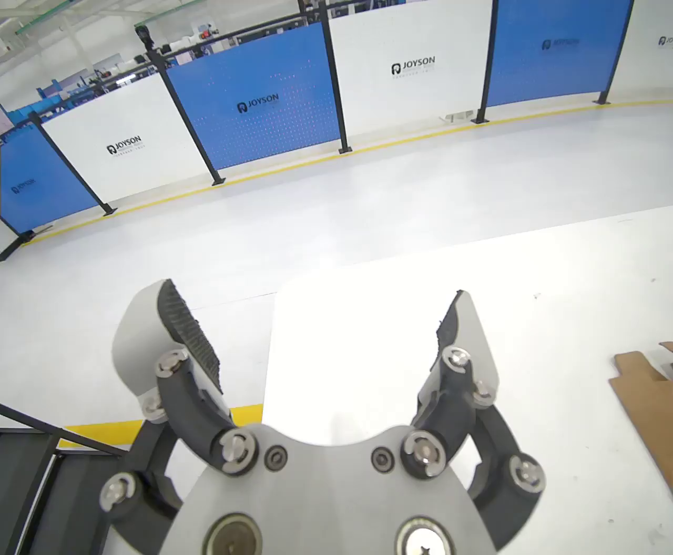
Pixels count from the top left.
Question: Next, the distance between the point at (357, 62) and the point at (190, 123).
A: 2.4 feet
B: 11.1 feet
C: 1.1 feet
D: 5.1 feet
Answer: D

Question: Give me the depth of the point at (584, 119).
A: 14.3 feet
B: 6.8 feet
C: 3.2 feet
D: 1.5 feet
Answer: B

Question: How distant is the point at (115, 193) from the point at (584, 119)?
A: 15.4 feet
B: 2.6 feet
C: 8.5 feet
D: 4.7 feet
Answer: A

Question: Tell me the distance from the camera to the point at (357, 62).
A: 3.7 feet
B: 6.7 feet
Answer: B

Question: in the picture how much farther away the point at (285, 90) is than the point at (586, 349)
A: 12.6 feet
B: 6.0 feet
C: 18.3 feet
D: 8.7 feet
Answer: B

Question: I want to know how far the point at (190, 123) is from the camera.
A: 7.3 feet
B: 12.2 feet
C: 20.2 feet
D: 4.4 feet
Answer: A

